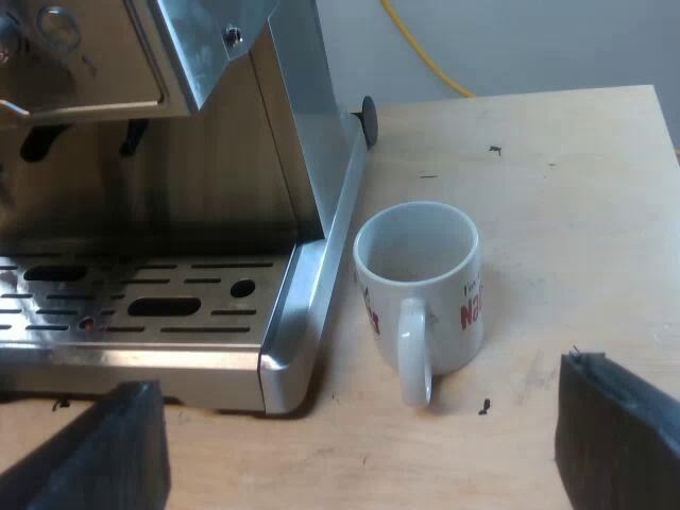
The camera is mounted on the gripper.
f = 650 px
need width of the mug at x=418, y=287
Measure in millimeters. about 78 millimeters
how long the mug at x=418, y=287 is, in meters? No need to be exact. about 0.12 meters
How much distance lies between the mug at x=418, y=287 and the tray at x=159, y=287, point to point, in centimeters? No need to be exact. about 21 centimeters
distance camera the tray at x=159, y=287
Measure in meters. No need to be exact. about 0.49 meters
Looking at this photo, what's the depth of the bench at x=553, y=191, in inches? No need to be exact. about 23 inches
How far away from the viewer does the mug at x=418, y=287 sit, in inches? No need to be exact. about 16 inches
